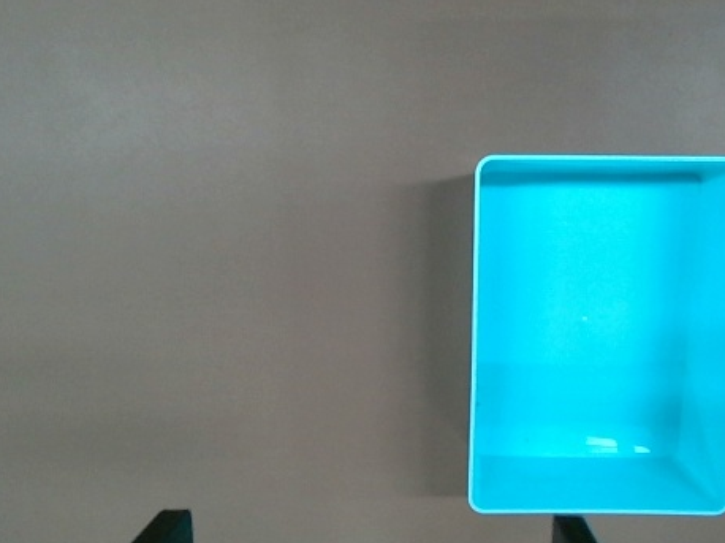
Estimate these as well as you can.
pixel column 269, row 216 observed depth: 61 cm
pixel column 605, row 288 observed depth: 58 cm
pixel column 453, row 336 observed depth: 60 cm
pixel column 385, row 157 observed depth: 59 cm
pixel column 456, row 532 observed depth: 63 cm
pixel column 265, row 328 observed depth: 62 cm
